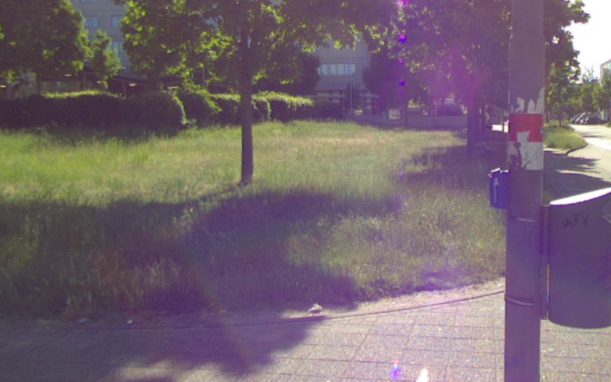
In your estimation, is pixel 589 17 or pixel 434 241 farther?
pixel 589 17

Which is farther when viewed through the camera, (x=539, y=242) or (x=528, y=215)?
(x=528, y=215)

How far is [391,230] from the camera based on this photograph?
28.5 ft

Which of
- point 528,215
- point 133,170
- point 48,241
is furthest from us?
point 133,170

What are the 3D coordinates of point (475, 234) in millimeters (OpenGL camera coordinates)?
(1986, -493, -8434)

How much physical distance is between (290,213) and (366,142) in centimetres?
2476

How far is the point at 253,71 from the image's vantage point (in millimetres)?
15823

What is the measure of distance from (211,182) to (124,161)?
4963 mm

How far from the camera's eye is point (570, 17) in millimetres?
20987

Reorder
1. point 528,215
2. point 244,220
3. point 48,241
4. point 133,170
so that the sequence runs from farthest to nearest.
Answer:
point 133,170
point 528,215
point 244,220
point 48,241

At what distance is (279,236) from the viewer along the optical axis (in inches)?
321

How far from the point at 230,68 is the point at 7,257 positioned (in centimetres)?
886

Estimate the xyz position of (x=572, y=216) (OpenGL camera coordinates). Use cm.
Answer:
(411, -39, -1090)

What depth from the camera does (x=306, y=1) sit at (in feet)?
48.9

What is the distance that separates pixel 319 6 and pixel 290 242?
828cm

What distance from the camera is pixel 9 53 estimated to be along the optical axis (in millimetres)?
42427

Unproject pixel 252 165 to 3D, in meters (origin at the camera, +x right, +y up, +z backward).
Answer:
(-1.36, 0.69, -20.09)

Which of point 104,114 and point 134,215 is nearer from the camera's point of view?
point 134,215

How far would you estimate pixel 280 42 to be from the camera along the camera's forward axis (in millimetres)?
15942

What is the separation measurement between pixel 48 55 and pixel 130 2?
30557 millimetres

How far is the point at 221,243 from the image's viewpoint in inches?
301

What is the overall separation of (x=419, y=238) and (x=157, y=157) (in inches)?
607

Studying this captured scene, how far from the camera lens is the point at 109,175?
18.6 metres
